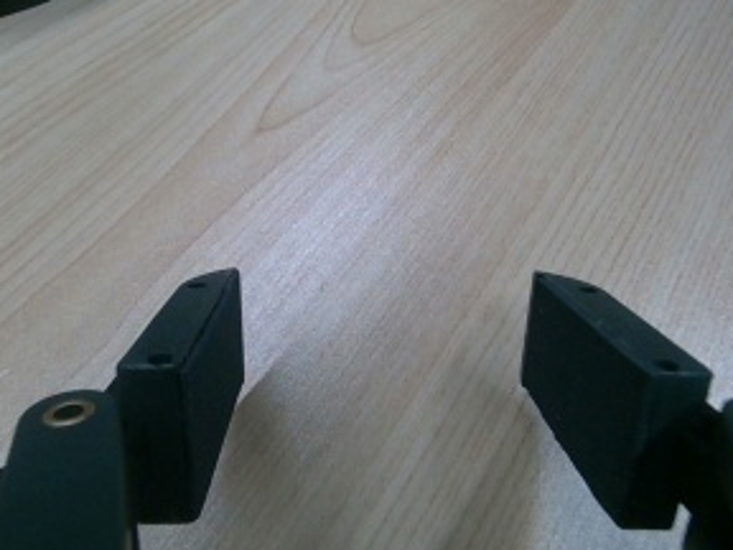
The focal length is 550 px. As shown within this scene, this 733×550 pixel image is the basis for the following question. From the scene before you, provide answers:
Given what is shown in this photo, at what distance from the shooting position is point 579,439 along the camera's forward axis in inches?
3.23

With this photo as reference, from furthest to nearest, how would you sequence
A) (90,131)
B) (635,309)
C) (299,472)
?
(90,131) > (635,309) > (299,472)

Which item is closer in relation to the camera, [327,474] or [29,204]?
[327,474]

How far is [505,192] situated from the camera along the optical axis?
14.0cm

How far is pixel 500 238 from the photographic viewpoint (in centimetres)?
13.3

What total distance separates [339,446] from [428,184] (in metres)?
0.069

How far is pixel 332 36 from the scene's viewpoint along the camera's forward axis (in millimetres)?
171

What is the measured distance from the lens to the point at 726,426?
2.58 inches

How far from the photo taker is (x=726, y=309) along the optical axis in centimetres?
12.6

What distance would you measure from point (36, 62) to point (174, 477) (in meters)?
0.150

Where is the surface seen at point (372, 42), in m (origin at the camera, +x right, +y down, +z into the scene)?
(0.002, -0.071, 0.170)

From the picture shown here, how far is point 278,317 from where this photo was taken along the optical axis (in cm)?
12.0

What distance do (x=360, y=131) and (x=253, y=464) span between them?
90mm

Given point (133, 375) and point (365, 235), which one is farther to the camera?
point (365, 235)

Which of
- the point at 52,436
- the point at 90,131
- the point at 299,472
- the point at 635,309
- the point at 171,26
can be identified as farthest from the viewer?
the point at 171,26

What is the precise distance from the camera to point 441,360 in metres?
0.116

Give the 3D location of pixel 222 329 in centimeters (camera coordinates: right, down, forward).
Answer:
(-2.1, 0.8, 8.1)

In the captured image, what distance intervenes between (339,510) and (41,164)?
0.377 ft

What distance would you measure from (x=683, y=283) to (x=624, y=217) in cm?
2.0

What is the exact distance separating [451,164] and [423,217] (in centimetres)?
1.9

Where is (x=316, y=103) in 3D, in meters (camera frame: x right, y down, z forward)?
(-0.014, -0.048, 0.155)

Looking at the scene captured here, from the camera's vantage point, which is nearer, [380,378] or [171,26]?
[380,378]

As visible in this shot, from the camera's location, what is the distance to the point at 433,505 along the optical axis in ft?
0.331
